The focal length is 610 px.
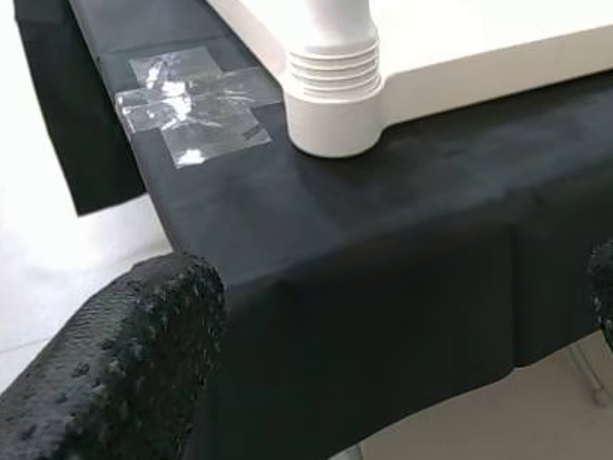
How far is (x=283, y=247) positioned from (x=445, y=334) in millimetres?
87

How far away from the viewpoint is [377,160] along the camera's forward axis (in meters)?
0.30

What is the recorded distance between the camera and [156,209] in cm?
29.5

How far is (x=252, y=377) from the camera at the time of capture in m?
0.25

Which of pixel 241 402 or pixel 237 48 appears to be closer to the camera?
pixel 241 402

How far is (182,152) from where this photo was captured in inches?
12.56

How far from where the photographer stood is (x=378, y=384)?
0.906ft

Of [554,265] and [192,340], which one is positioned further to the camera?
[554,265]

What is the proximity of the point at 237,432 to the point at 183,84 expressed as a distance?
8.57 inches

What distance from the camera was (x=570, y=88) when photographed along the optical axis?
339 millimetres

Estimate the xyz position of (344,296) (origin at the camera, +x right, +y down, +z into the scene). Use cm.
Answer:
(1.6, 2.8, 25.0)

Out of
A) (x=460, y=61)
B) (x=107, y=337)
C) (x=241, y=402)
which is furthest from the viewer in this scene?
(x=460, y=61)

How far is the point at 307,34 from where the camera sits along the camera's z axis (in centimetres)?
28.4

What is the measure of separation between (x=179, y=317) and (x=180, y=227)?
0.641 feet

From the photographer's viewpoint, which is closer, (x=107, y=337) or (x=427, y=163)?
(x=107, y=337)

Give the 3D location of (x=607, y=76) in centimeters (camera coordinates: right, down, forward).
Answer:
(18.2, -9.3, 34.6)

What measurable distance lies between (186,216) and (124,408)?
217 millimetres

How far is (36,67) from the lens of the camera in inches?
36.89

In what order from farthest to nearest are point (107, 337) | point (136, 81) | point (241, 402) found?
point (136, 81), point (241, 402), point (107, 337)

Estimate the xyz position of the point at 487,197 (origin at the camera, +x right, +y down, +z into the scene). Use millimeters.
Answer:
(82, -15, 267)

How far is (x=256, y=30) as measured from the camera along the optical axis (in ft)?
1.29

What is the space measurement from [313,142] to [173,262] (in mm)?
213

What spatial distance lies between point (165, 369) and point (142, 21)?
17.26 inches
